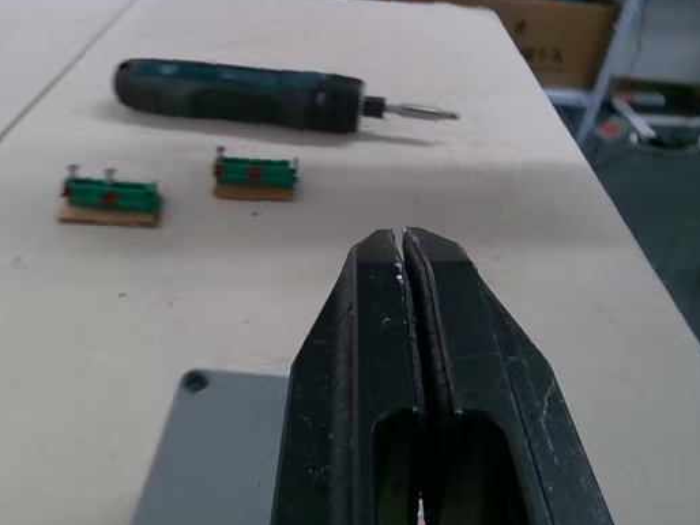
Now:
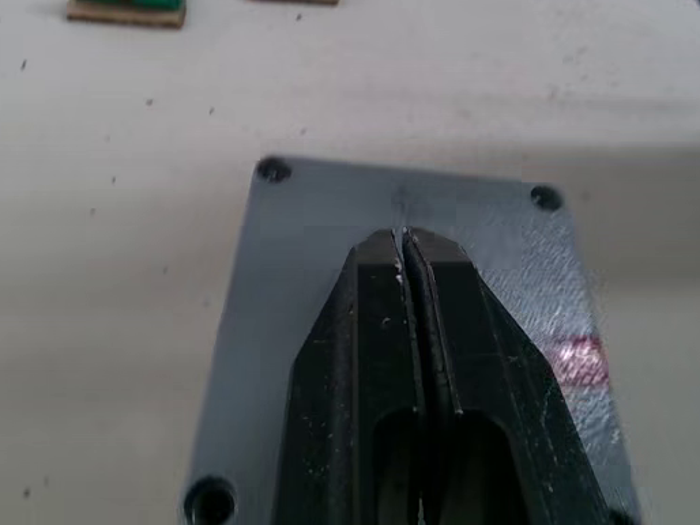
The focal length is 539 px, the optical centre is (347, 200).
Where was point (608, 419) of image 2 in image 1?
out of view
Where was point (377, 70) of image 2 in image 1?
[319, 260]
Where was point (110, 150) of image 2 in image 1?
[83, 341]
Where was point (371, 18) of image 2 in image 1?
[317, 212]
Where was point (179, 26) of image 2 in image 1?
[154, 225]
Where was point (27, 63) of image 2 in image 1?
[22, 259]
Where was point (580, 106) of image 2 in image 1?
hidden
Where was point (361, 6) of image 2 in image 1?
[310, 201]
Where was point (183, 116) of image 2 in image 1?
[148, 308]
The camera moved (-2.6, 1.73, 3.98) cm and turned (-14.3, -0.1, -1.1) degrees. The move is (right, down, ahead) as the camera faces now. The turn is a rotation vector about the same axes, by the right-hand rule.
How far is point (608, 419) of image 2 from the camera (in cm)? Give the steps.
In image 1: out of view, so can't triangulate
Depth by eye ≈ 8.8 cm
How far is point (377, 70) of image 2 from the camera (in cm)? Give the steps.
In image 1: (319, 260)
Lens distortion: small
Corrected for the turn = (319, 260) rotated by (14.3, 0.1, 1.1) degrees = (320, 124)
Parallax in x = 320 − 377 = -57 px
Pixels from centre = 320 − 347 = -27 px
Depth = (focal length × move right − pixels from centre × move ahead) ÷ parallax = (539 × (-2.6) − (-27) × 3.98) ÷ (-57) = (-1401.4 − (-107.46)) ÷ (-57) = -1293.94 ÷ (-57) = 22.7 cm
